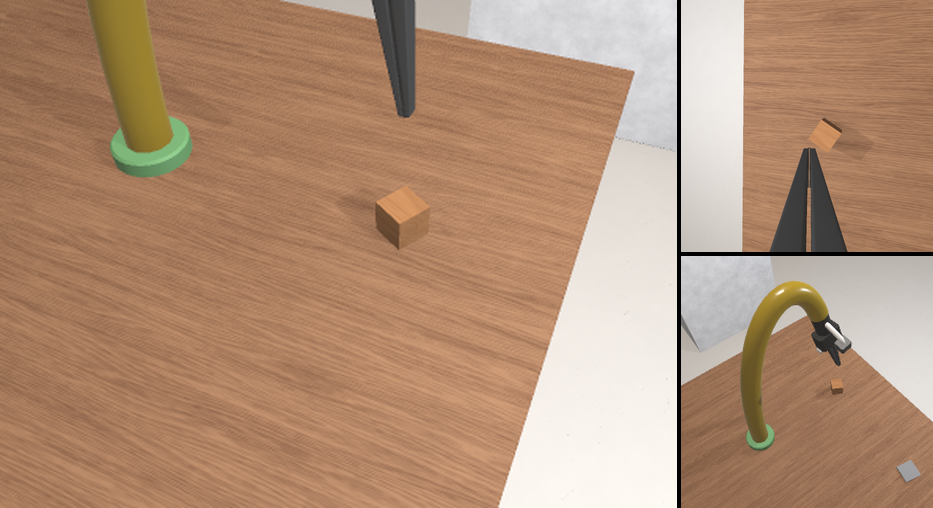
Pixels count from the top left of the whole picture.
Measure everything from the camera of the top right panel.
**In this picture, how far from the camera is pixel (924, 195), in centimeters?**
28 cm

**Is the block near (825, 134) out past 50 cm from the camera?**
No

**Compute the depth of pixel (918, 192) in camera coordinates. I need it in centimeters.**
28 cm

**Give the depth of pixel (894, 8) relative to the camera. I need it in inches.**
10 in

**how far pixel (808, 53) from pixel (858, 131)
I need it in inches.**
6 in

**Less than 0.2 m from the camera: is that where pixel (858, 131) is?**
No

